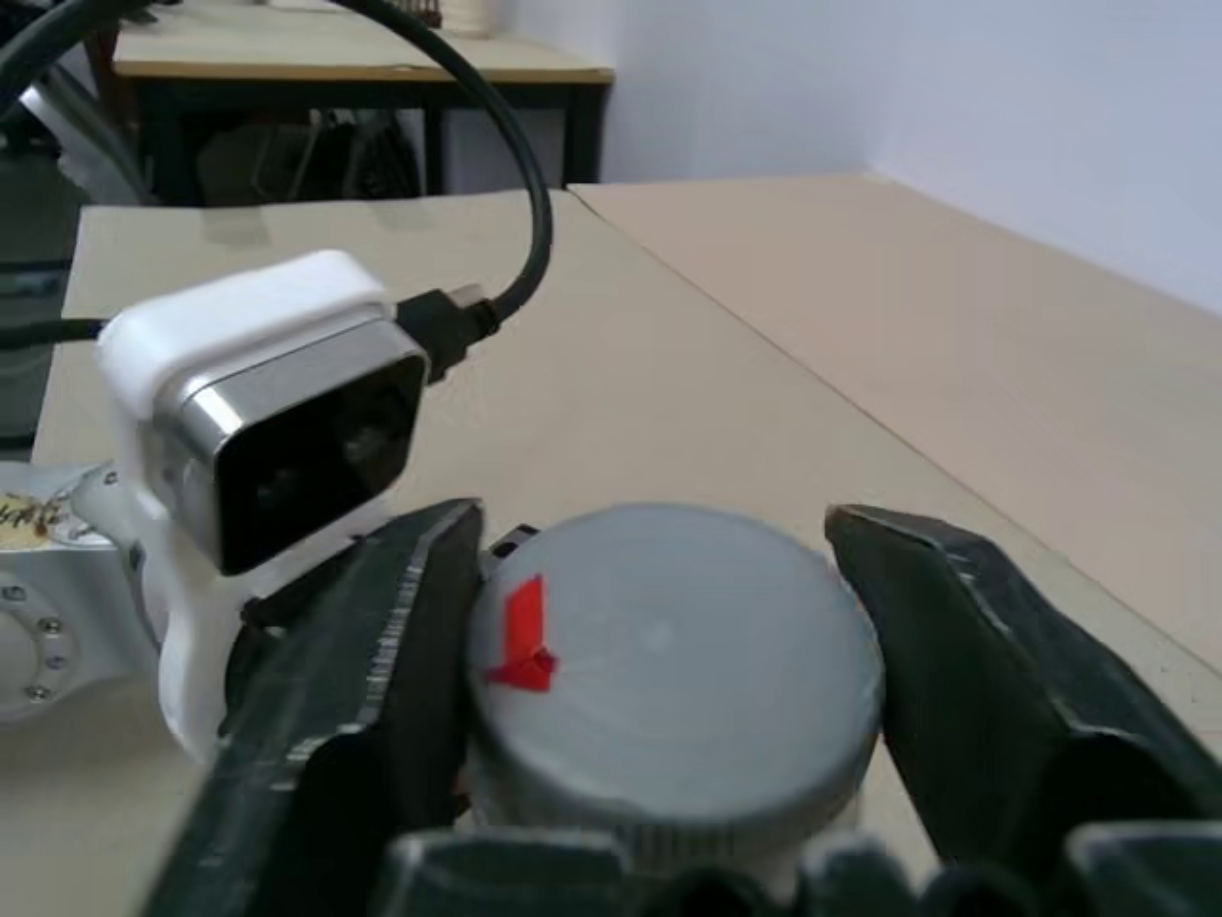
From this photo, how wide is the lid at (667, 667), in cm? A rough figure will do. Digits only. 4
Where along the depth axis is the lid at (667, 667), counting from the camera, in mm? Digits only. 78
